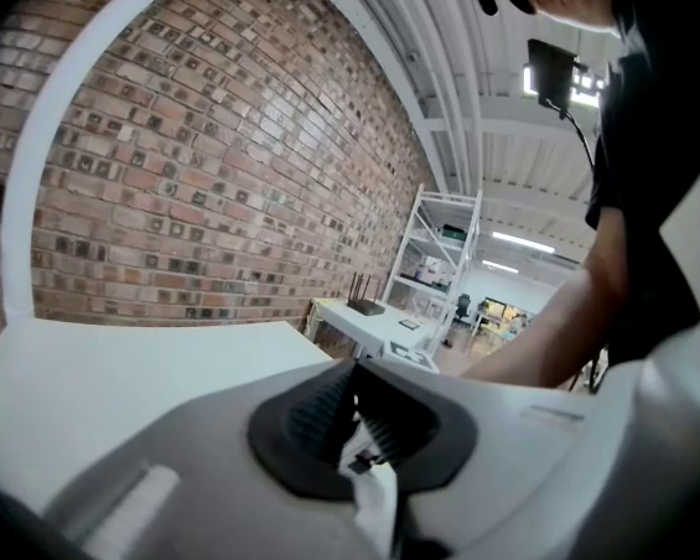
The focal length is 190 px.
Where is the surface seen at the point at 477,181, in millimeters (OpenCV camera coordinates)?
(1919, -1437, 2265)

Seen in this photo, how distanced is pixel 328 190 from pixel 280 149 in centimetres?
35.6

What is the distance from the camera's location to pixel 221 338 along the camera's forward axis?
467 mm

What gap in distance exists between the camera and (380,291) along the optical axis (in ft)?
6.422

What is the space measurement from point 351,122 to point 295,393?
50.36 inches

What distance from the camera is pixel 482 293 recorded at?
396.6 cm

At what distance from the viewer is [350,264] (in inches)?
53.56

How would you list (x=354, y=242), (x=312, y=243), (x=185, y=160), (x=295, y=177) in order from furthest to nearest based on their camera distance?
(x=354, y=242) → (x=312, y=243) → (x=295, y=177) → (x=185, y=160)

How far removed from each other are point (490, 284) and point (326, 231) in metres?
4.480

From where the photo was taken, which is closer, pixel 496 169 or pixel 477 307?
pixel 496 169

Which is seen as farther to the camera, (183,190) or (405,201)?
(405,201)

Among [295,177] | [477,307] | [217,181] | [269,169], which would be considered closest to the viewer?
[217,181]

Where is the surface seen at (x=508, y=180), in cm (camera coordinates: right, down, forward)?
(238.6, -144.1, 208.1)

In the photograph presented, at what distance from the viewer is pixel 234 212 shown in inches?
24.77

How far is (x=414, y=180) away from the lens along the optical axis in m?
1.815

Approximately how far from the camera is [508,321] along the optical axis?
365.7 cm

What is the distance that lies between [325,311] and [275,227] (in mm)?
563

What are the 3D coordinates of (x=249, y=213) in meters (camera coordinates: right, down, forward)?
(-0.412, -0.269, 0.680)

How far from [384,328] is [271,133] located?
3.811 feet

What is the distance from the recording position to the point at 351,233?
1253 mm

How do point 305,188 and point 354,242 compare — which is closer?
point 305,188

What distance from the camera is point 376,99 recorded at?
0.965 metres

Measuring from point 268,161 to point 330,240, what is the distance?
0.573 metres
